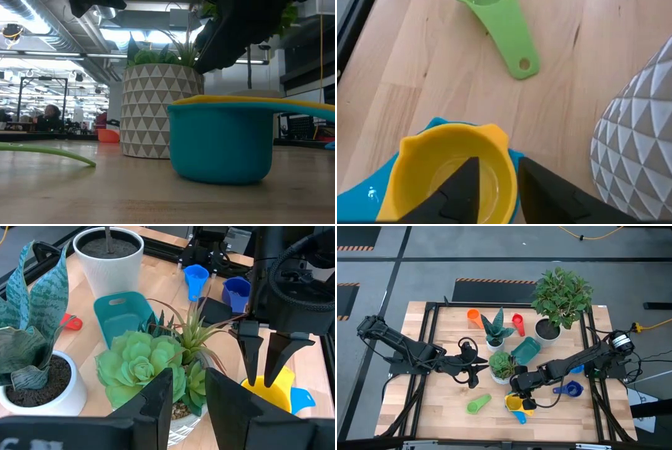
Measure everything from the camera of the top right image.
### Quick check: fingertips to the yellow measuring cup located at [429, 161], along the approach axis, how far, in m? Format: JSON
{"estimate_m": 0.042}

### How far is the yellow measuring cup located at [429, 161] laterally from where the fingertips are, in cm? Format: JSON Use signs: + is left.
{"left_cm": 4.1}

